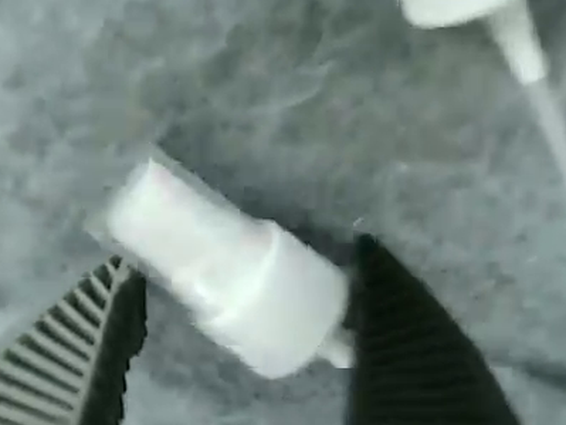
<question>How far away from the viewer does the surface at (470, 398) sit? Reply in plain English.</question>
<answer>The z-distance from the camera to the surface at (470, 398) is 90mm.</answer>
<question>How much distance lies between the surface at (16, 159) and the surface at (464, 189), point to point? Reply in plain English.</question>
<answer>distance from the surface at (16, 159) to the surface at (464, 189) is roughly 79mm</answer>
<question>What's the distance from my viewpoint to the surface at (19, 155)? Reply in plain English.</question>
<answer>The camera sees the surface at (19, 155) at a depth of 107mm.</answer>
